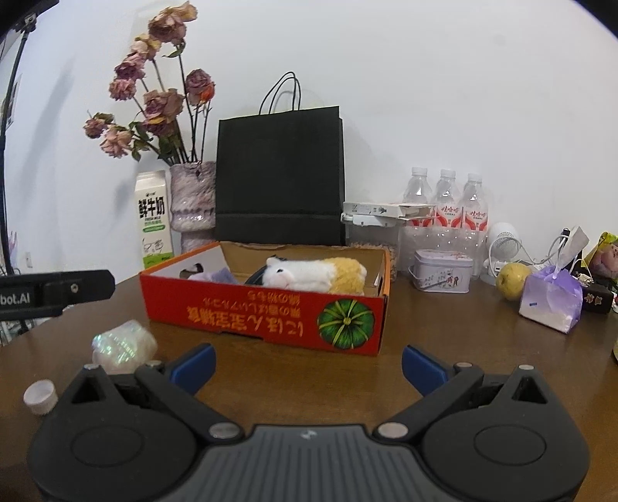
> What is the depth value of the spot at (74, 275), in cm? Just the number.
12.5
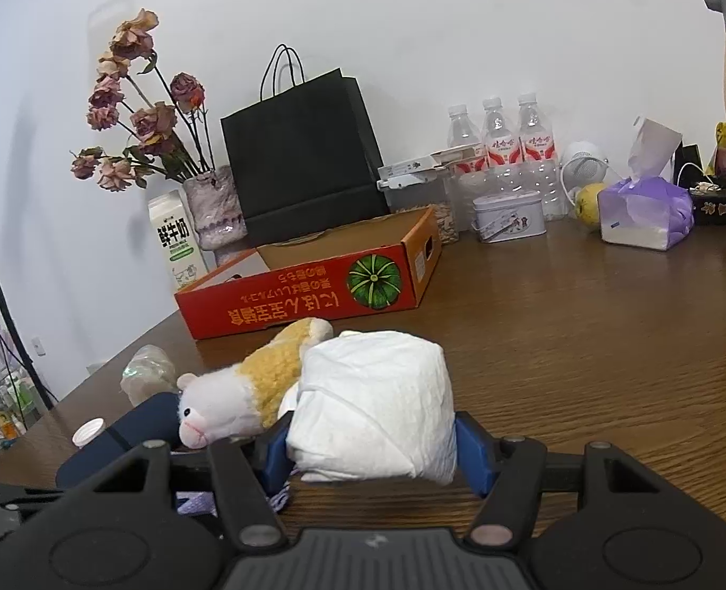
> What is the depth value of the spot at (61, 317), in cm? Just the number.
116.9
